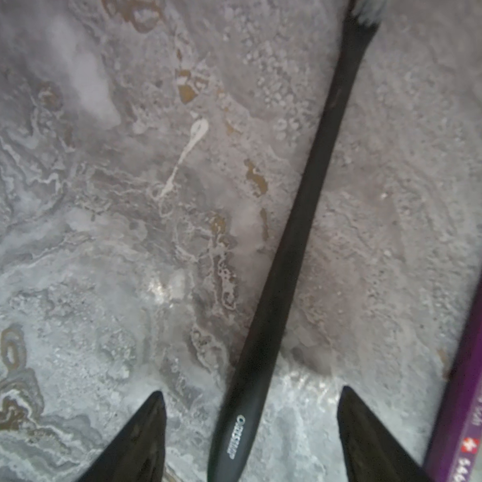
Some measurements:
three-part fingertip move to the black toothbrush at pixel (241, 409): left by 0.4 centimeters / down by 1.1 centimeters / forward by 0.4 centimeters
